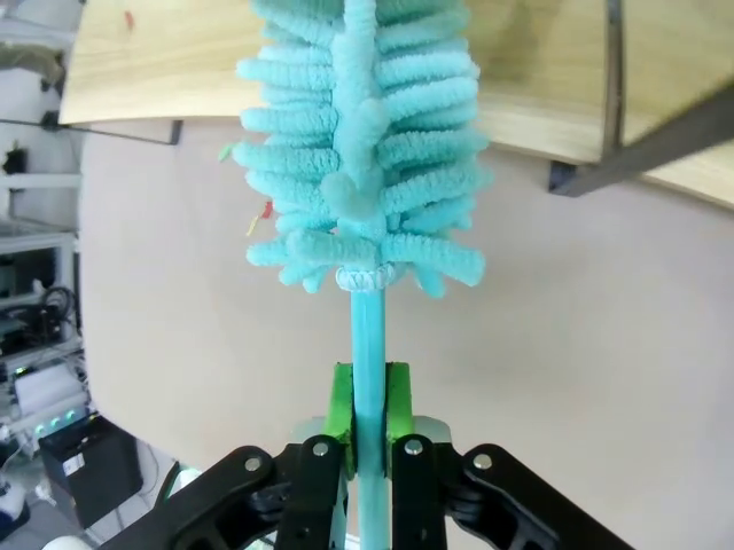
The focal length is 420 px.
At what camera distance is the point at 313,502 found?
0.267 feet

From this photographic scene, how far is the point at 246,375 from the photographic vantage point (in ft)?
1.460

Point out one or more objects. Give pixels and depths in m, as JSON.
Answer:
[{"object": "fluffy teal duster", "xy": [361, 150], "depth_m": 0.094}]

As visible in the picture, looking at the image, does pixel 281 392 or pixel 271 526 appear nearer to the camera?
pixel 271 526

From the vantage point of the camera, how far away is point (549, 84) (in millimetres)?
168

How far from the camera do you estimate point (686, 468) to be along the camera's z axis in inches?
12.31

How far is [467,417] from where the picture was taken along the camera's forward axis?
37.7 cm

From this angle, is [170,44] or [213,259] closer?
[170,44]

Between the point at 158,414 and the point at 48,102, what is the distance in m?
2.265

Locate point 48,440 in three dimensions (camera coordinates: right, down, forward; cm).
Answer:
(-153.0, 75.4, 146.3)

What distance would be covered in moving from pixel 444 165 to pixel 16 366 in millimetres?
2126

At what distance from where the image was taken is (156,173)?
43.8 centimetres

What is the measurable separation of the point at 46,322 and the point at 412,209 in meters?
2.088

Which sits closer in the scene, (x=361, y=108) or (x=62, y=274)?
(x=361, y=108)

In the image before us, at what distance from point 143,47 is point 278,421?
39.2cm

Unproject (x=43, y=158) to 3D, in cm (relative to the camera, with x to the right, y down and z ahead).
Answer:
(-182.5, -70.3, 174.2)

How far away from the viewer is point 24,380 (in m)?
1.530

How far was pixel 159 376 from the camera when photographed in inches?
19.36
